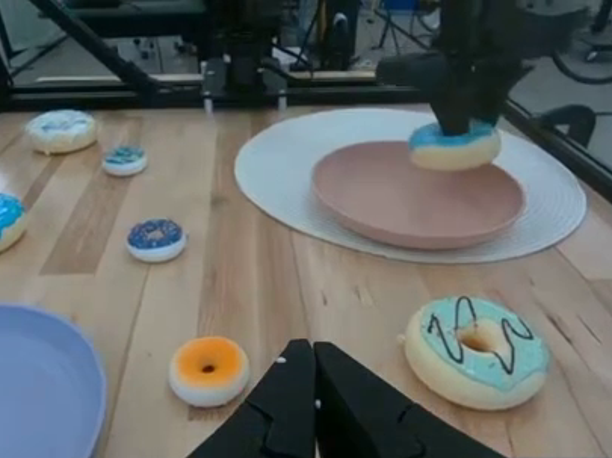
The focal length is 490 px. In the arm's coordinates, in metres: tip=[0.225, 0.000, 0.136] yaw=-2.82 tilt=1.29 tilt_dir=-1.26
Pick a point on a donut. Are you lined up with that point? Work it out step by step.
Donut: at (455, 145)
Spot straight below the gripper: below the picture
Gap right in the picture ≈ 0.160 m
Gap up in the picture ≈ 0.338 m
Picture right, in the arm's axes = (cos(yaw), sin(yaw)) = (cos(-2.82), sin(-2.82)) = (-0.949, -0.316)
Picture up, in the arm's axes = (-sin(yaw), cos(yaw)) = (0.316, -0.949)
Move = gap right × picture right + gap up × picture up = 0.160 × (-0.949, -0.316) + 0.338 × (0.316, -0.949) = (-0.045, -0.371) m
Target = tip + move = (0.225, 0.000) + (-0.045, -0.371) = (0.180, -0.371) m
Distance to move = √((-0.045)² + (-0.371)²) = 0.374 m
Lined up (within 0.02 m)? 0.374 ≥ 0.02, so no
